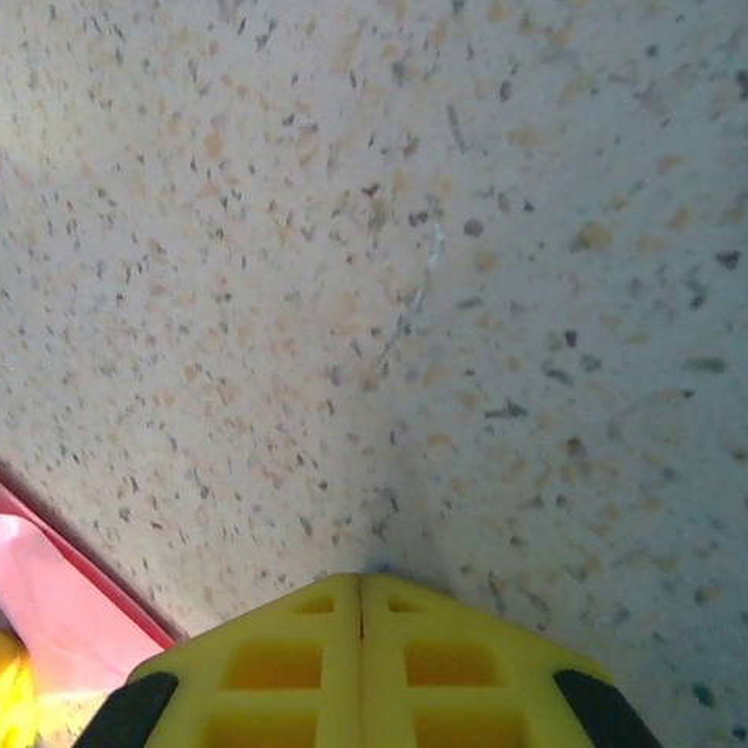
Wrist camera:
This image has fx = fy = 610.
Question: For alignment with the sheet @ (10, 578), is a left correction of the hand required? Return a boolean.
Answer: True

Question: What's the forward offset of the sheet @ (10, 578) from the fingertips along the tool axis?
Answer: The approach depth from the fingertips to the sheet @ (10, 578) is about 2.6 inches.

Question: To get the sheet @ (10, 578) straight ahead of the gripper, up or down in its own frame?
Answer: To aim directly at the sheet @ (10, 578), the end effector must shift, in its own frame, down.

